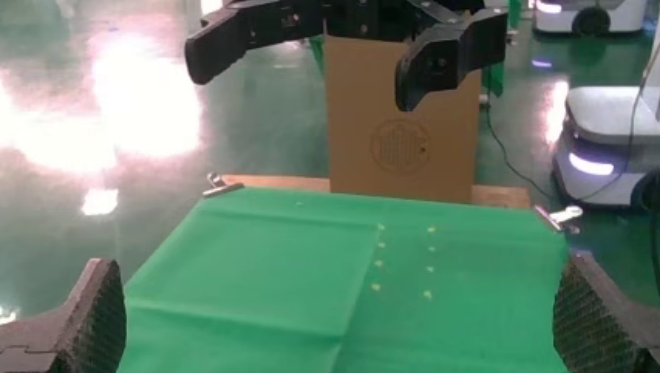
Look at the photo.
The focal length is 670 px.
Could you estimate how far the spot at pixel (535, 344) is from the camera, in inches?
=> 32.4 inches
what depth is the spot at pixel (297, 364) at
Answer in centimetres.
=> 79.0 centimetres
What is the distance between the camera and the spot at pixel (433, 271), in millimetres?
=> 961 millimetres
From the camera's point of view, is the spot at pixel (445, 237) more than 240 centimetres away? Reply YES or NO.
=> NO
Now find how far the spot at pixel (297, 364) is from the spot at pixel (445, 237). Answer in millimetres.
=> 355 millimetres
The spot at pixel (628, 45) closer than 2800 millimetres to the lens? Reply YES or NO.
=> NO
